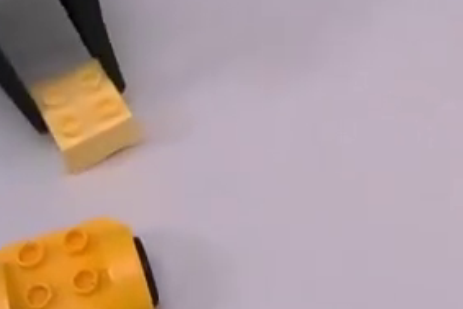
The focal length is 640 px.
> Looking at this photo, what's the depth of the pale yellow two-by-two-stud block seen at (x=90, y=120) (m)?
0.262 m.
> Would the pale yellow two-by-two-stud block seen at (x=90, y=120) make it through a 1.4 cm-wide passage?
No.
